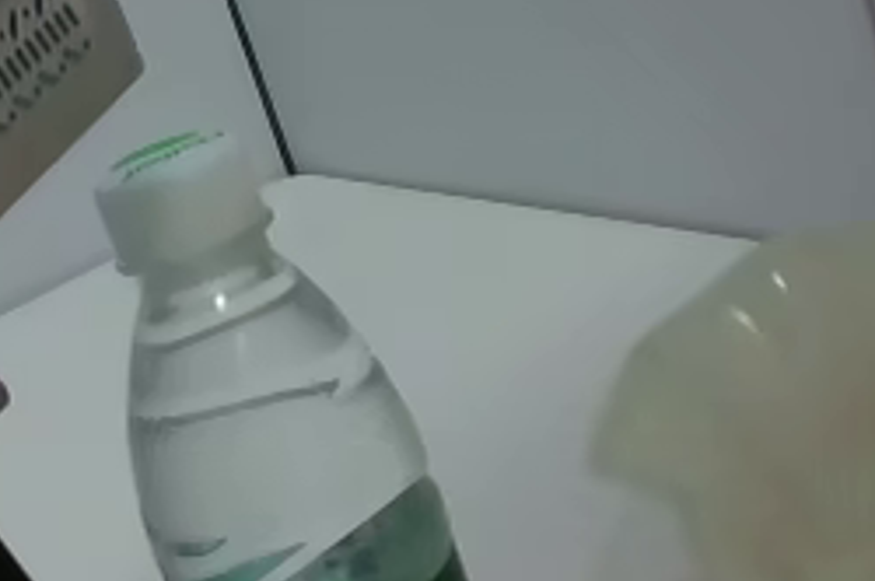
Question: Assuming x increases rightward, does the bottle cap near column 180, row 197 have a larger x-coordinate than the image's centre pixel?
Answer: no

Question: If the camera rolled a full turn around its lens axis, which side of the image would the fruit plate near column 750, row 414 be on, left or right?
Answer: right

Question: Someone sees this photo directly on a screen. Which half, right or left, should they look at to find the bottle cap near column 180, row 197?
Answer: left

